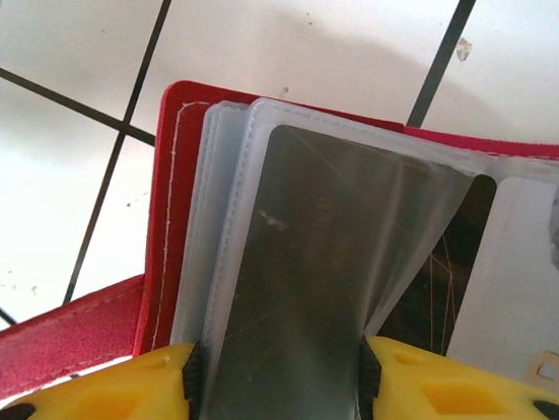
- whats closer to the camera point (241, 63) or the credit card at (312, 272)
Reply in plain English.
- Of the two, point (241, 63) and the credit card at (312, 272), the one nearest the camera is the credit card at (312, 272).
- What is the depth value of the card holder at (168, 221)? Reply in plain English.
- From where the picture was taken, the card holder at (168, 221) is about 8.5cm away.
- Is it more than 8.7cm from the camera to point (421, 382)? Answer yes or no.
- no
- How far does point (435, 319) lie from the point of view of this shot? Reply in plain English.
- Measured from the camera, point (435, 319) is 9.6cm away.
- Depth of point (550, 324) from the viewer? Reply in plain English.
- By my estimate, point (550, 324) is 9.3cm from the camera.
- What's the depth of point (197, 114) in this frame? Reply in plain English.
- The camera's distance to point (197, 114) comes out to 8.3cm.
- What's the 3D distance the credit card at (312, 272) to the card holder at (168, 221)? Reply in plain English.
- Going straight from the credit card at (312, 272) to the card holder at (168, 221) covers 3.3cm.
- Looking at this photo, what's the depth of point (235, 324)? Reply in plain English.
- The image puts point (235, 324) at a depth of 8.3cm.
